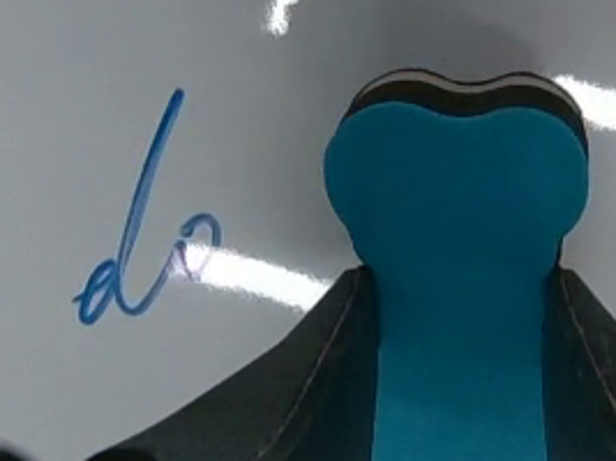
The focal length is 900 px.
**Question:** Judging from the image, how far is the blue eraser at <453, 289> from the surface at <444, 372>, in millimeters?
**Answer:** Roughly 16 mm.

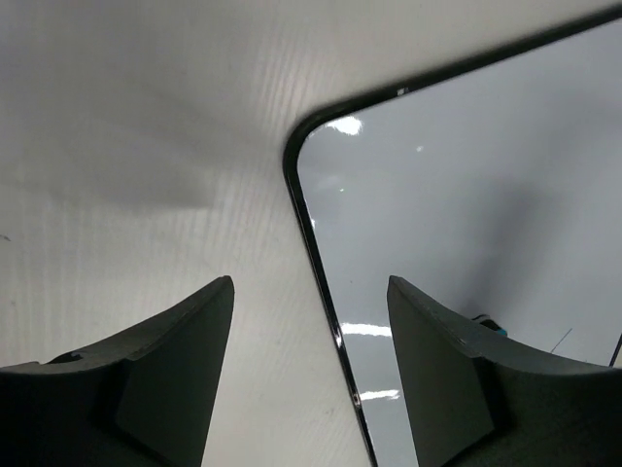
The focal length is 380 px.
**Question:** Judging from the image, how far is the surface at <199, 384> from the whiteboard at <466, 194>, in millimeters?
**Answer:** Roughly 182 mm.

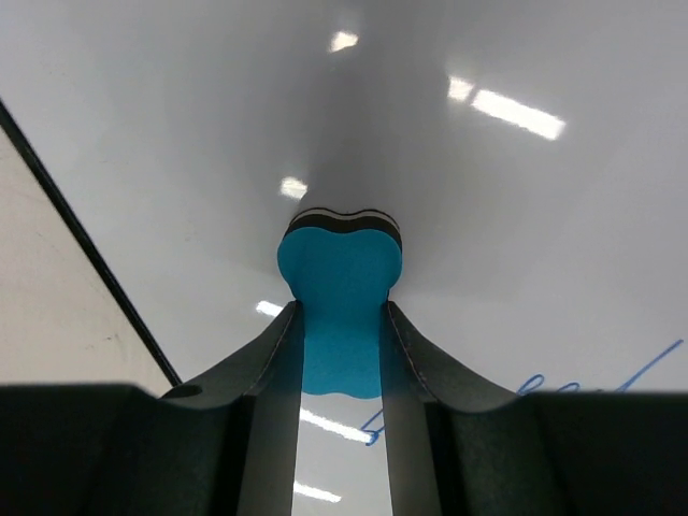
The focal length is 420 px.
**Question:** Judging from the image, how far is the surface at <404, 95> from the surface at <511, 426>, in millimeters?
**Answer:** Roughly 113 mm.

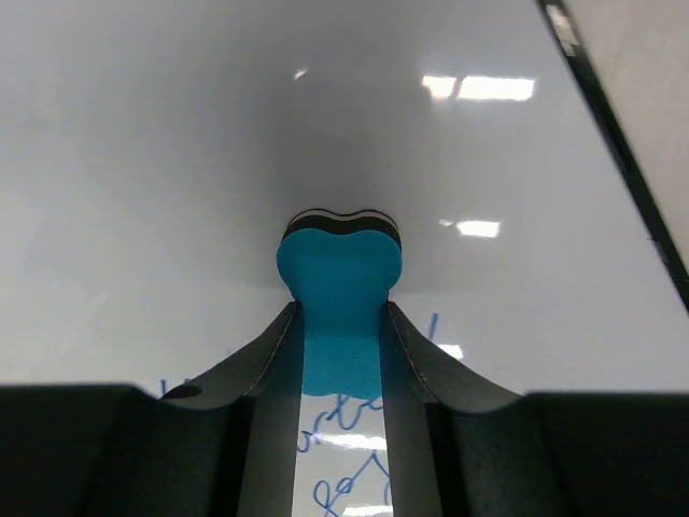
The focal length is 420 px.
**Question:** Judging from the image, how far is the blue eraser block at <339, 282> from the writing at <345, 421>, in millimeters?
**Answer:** Roughly 94 mm.

